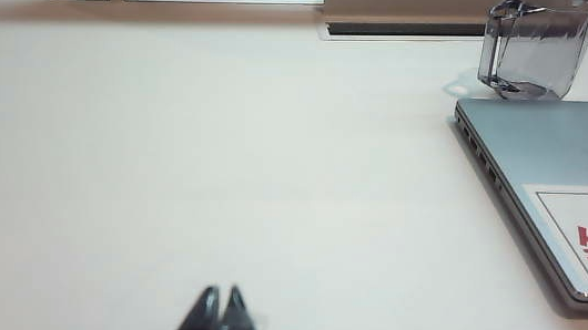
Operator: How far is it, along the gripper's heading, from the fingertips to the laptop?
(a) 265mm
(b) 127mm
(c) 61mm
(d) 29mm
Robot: a
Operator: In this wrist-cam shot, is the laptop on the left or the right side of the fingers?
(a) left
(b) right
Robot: b
